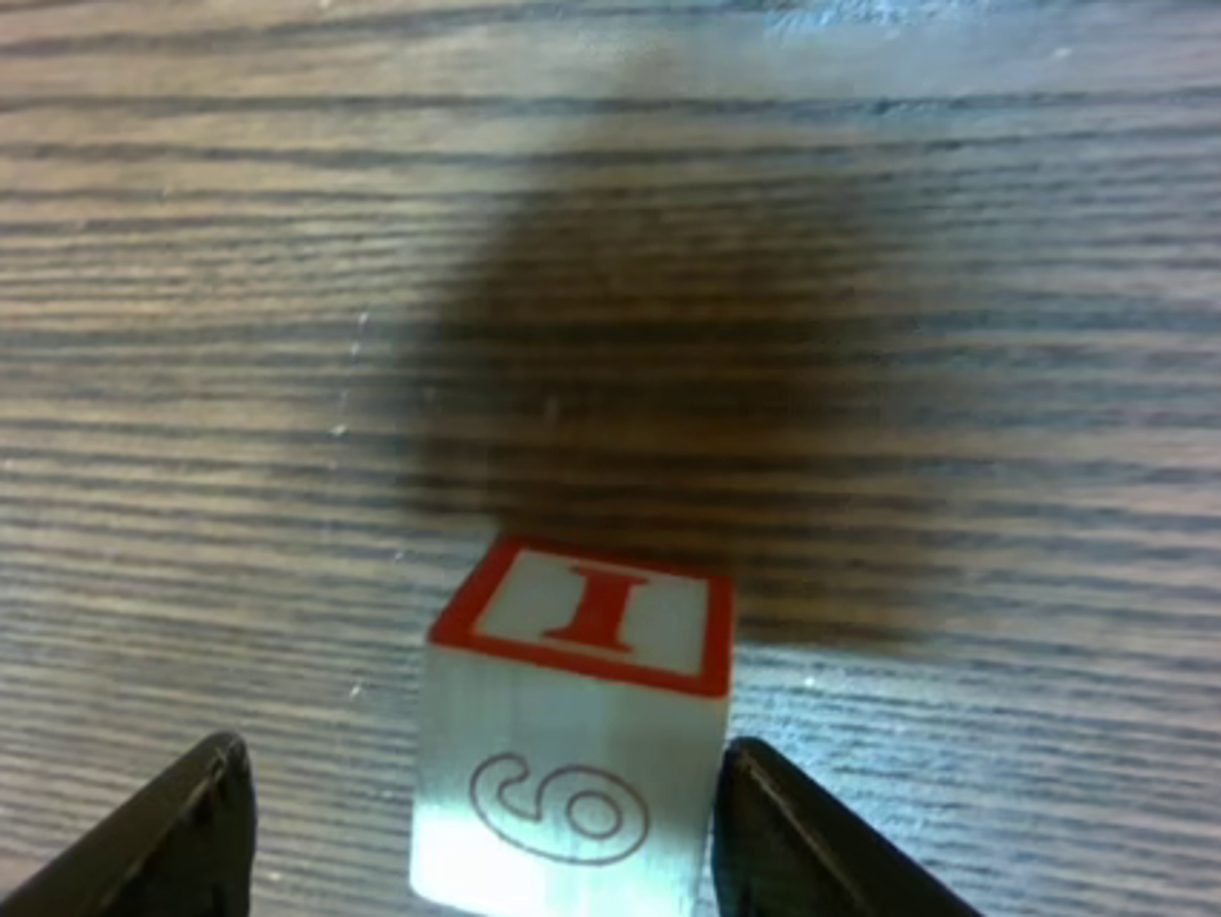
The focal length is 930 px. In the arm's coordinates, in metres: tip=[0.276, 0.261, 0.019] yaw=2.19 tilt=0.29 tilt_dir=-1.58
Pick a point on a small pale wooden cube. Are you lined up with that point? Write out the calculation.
Small pale wooden cube: at (580, 637)
Spot straight below the gripper: (477, 787)
Offset right in the picture: about 0.010 m
Offset up in the picture: about 0.015 m
Picture right, in the arm's axes = (cos(yaw), sin(yaw)) = (cos(2.19), sin(2.19)) = (-0.580, 0.814)
Picture up, in the arm's axes = (-sin(yaw), cos(yaw)) = (-0.814, -0.580)
Move = offset right * picture right + offset up * picture up = 0.010 * (-0.580, 0.814) + 0.015 * (-0.814, -0.580) = (-0.018, -0.001) m
Target = tip + move = (0.276, 0.261) + (-0.018, -0.001) = (0.258, 0.260) m
Length of the move = sqrt((-0.018)^2 + (-0.001)^2) = 0.018 m
Lined up (within 0.02 m)? 0.018 < 0.02, so yes
